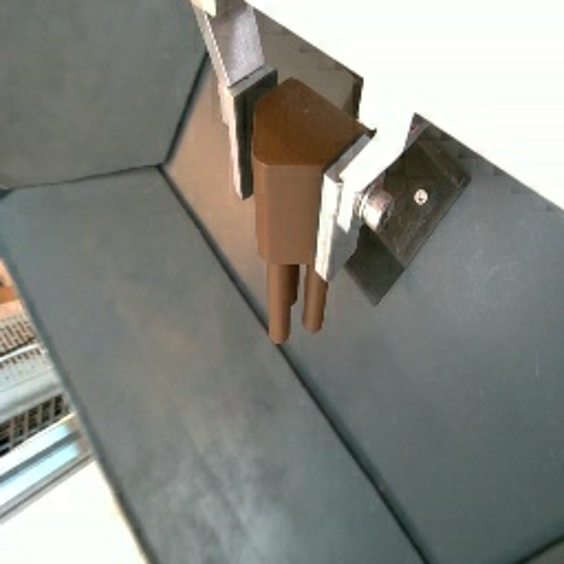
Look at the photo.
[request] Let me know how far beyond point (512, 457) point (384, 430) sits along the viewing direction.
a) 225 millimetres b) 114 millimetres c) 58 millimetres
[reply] c) 58 millimetres
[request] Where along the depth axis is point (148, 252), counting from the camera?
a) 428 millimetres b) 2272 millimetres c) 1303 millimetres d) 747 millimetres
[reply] a) 428 millimetres
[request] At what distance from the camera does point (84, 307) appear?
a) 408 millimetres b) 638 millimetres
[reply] a) 408 millimetres
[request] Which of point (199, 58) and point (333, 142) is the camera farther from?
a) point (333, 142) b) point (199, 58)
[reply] b) point (199, 58)
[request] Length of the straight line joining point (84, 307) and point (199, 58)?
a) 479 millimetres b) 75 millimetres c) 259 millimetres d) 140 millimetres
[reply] c) 259 millimetres
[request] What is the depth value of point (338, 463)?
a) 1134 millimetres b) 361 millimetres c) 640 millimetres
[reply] b) 361 millimetres
